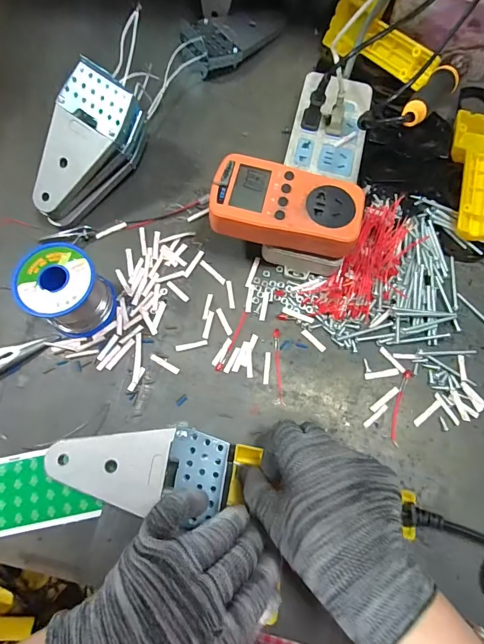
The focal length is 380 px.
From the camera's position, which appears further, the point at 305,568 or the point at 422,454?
the point at 422,454

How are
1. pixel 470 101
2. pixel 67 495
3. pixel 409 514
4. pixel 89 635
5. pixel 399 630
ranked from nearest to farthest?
pixel 399 630, pixel 89 635, pixel 409 514, pixel 67 495, pixel 470 101

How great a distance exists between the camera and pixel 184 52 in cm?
46.2

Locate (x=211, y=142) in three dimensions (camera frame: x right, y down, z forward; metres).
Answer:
(-0.035, -0.205, 0.434)

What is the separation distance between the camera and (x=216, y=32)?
0.458 m

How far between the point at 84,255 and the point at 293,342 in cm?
19.9

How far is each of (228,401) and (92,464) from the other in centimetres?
11.9

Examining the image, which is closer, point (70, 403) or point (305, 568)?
point (305, 568)

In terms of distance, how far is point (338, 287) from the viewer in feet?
1.189

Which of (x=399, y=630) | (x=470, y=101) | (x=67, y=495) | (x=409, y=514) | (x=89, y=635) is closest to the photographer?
(x=399, y=630)

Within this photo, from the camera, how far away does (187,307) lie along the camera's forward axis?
0.370m

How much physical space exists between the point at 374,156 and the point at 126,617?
0.442 metres

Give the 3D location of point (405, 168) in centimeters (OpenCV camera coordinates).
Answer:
(17.3, -16.3, 40.3)

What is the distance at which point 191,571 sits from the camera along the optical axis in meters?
0.230

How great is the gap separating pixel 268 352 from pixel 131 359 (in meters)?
0.127

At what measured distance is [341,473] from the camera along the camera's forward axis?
0.790 feet

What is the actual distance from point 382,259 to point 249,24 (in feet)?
1.144

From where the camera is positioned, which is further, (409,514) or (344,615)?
(409,514)

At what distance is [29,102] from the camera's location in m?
0.473

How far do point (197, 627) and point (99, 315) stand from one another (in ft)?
0.828

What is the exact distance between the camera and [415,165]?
403 mm

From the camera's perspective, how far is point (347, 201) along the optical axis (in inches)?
12.79

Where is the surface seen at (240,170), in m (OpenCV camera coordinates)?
(-0.001, -0.132, 0.331)
